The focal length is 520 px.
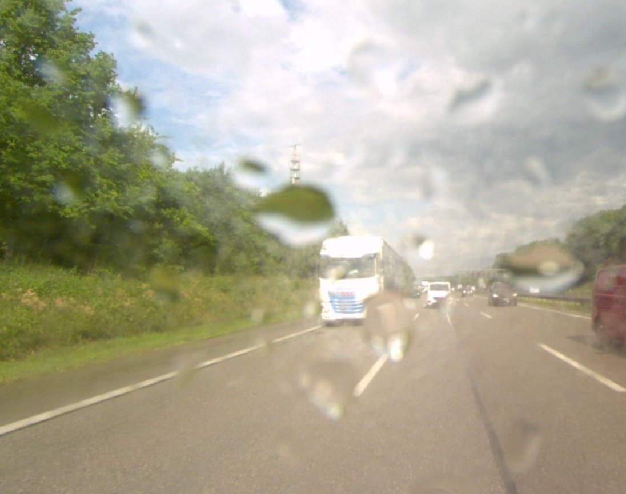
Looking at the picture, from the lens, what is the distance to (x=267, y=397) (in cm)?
840

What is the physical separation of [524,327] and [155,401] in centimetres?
1379

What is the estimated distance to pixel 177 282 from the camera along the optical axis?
2874cm

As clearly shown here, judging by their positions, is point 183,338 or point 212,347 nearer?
point 212,347

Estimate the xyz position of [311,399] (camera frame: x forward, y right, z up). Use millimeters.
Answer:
(8059, 40, -2356)

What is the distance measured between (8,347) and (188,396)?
341 inches

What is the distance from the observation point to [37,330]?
1687 cm

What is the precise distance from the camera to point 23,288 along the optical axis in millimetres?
18693

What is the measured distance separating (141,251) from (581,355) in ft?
81.0

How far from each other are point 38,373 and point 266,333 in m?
9.69

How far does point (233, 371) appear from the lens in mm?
11696

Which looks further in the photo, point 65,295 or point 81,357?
point 65,295

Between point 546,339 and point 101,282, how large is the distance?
1707 centimetres

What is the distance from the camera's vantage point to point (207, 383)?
10465 mm

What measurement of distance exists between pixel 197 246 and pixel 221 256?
17.3ft

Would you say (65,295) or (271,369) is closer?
(271,369)

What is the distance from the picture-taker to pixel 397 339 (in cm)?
1635

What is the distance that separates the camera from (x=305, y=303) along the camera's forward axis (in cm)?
4570

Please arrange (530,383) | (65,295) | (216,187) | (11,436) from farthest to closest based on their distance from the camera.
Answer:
1. (216,187)
2. (65,295)
3. (530,383)
4. (11,436)

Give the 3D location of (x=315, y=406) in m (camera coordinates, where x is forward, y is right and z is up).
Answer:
(7.50, 0.10, -2.30)

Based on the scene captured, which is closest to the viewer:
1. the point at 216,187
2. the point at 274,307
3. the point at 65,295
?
the point at 65,295

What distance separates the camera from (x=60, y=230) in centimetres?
2698

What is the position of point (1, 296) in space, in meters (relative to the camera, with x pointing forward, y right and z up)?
(17.77, -8.67, -1.58)
